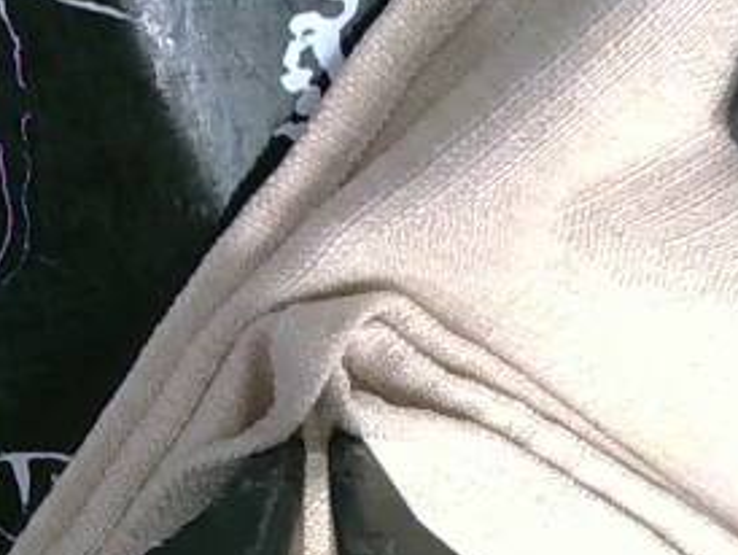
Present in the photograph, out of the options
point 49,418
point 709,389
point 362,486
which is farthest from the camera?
point 709,389

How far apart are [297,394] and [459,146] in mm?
37

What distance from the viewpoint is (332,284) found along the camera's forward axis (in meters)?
0.138

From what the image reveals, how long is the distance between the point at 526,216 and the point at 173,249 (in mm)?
47

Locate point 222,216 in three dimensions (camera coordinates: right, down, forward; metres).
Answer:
(-0.019, -0.008, 0.137)

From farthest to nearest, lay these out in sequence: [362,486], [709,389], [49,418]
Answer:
1. [709,389]
2. [49,418]
3. [362,486]

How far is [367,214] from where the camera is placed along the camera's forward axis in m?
0.135

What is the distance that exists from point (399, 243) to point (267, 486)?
0.125 feet

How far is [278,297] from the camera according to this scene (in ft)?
0.450

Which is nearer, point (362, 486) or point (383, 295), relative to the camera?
point (362, 486)

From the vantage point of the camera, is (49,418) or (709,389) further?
(709,389)

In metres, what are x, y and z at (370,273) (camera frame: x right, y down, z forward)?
(0.000, 0.000, 0.139)

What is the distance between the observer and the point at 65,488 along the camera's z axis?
141 millimetres

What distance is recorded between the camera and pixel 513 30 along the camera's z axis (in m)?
0.136

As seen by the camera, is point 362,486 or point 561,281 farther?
point 561,281

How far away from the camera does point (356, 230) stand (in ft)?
0.444

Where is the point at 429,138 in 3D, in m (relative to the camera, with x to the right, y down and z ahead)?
(0.008, -0.017, 0.135)

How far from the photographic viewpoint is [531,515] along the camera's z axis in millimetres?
168

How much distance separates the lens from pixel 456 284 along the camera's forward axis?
5.71 inches

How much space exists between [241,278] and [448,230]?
0.028 meters

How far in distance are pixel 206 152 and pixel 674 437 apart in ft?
0.302

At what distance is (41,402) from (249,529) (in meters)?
0.048

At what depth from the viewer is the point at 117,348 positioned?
0.139 meters
